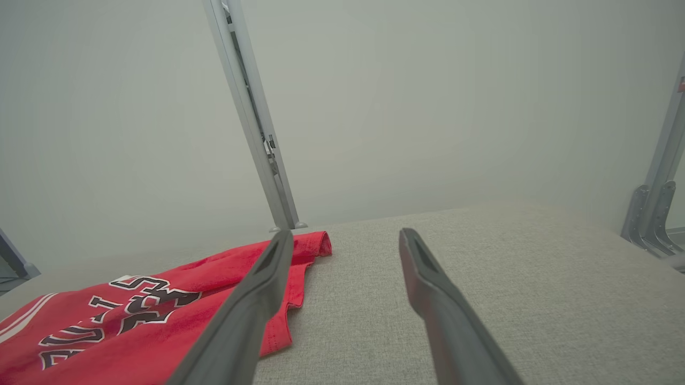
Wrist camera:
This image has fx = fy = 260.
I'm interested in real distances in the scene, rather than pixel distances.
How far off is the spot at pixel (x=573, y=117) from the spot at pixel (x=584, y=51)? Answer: 140 millimeters.
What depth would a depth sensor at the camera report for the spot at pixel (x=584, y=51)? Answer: 540 millimeters.
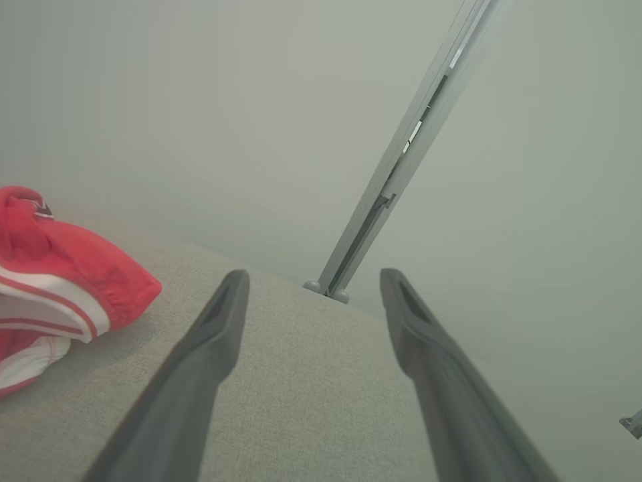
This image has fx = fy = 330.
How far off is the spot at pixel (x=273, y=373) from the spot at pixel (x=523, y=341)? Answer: 781 millimeters.
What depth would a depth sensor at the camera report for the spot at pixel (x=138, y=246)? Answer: 394 millimeters.
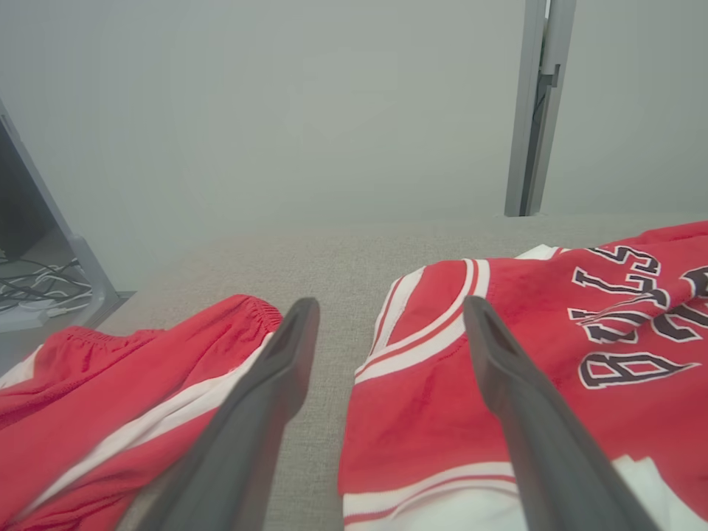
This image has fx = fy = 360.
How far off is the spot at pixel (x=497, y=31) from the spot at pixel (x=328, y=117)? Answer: 305 millimeters.
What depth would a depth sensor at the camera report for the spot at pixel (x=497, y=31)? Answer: 546 millimeters.
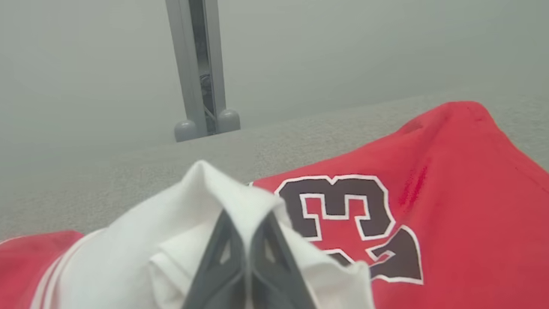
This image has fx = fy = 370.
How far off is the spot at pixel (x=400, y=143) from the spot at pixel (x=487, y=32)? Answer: 592 millimeters.
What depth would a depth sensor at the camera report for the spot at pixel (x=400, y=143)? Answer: 264 millimeters.
